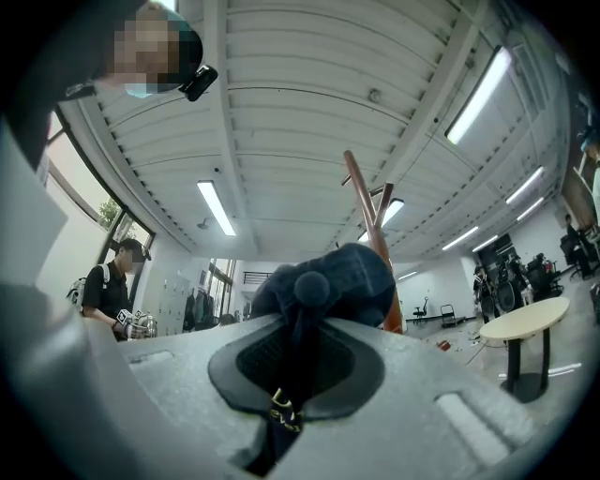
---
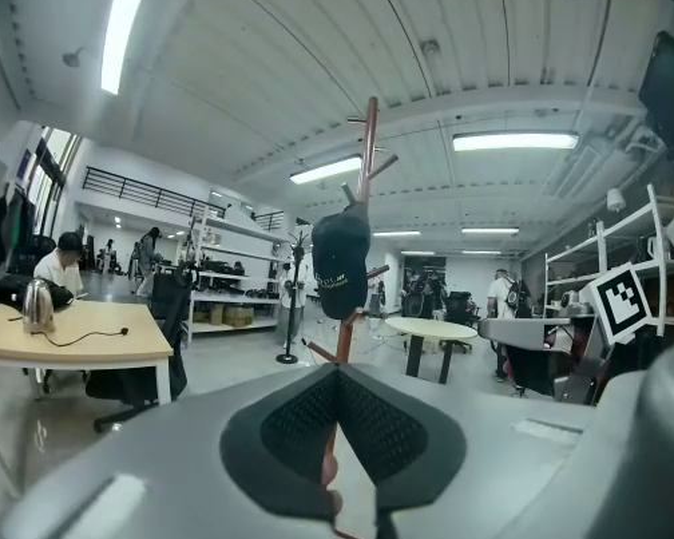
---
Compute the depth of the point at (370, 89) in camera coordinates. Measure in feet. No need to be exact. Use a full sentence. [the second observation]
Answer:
The depth of the point at (370, 89) is 5 feet.
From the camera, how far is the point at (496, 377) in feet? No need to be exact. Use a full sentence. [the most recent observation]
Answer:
The point at (496, 377) sits 7 feet from the camera.
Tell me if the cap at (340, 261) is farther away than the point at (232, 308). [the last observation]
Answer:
No.
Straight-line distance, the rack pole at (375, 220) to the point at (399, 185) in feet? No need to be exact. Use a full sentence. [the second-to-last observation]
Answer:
Taking depth into account, the rack pole at (375, 220) and the point at (399, 185) are 7 feet apart.
